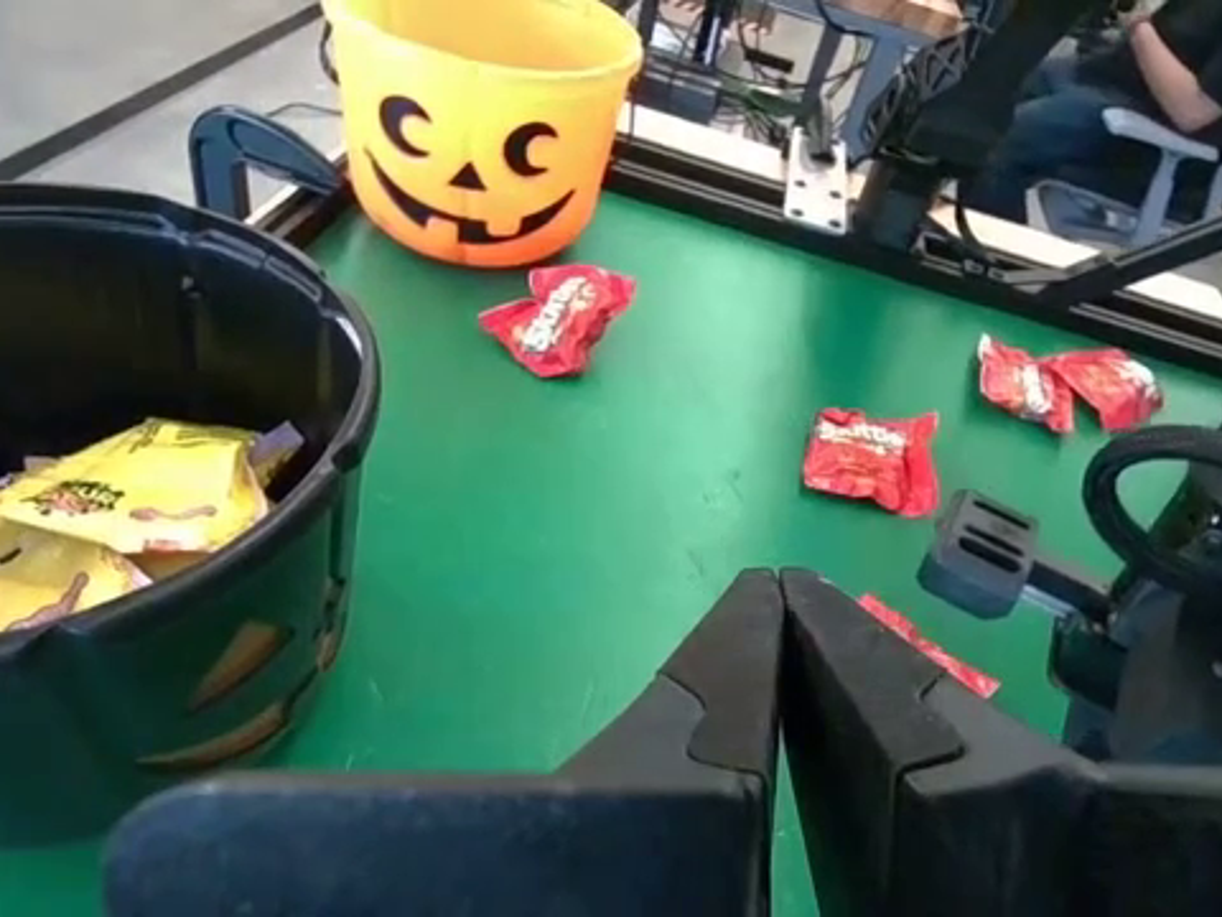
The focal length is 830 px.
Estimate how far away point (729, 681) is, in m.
0.073
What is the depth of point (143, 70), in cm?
235.3
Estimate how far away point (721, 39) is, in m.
2.936
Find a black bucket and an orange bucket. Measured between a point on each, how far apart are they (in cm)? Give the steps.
Black bucket: at (169, 304), depth ≈ 28.3 cm
Orange bucket: at (479, 115), depth ≈ 42.7 cm
Gap in the image plane ≈ 14.3 cm
Depth gap = 42.7 - 28.3 = 14.4 cm
Distance = √(gap in the image plane² + depth gap²) = √(14.3² + 14.4²) = 20.3 cm
